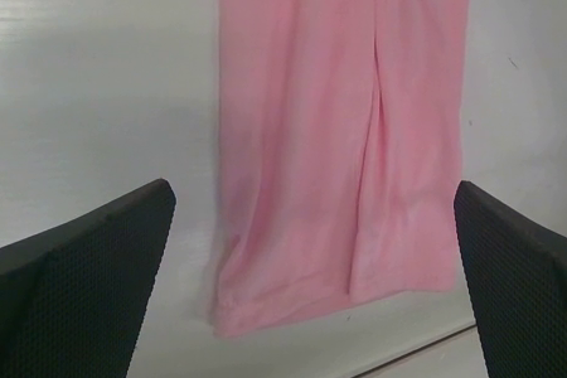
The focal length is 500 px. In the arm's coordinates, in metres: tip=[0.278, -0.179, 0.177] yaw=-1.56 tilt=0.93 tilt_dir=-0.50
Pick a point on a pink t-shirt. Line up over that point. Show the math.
Pink t-shirt: at (343, 67)
Spot straight below the gripper: (163, 133)
Offset right in the image ≈ 0.122 m
Offset up in the image ≈ 0.041 m
Image right, in the arm's axes = (cos(yaw), sin(yaw)) = (cos(-1.56), sin(-1.56)) = (0.011, -1.000)
Image up, in the arm's axes = (-sin(yaw), cos(yaw)) = (1.000, 0.011)
Move = offset right · image right + offset up · image up = 0.122 · (0.011, -1.000) + 0.041 · (1.000, 0.011) = (0.042, -0.122) m
Goal = tip + move = (0.278, -0.179) + (0.042, -0.122) = (0.320, -0.301) m
Distance to move = √(0.042² + (-0.122)²) = 0.129 m
Already lined up (within 0.02 m)? 0.129 ≥ 0.02, so no
